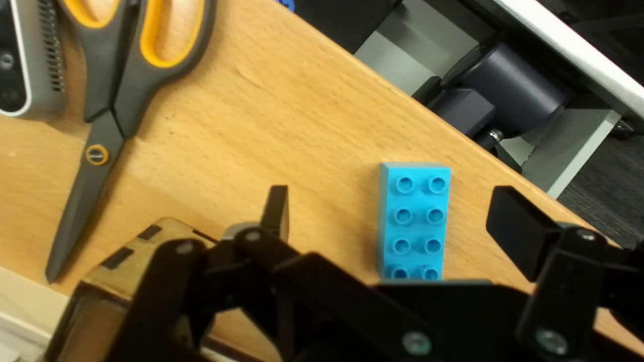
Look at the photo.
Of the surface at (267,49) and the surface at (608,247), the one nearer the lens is the surface at (608,247).
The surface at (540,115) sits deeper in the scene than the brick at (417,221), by 12 cm.
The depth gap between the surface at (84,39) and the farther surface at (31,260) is 3 cm.
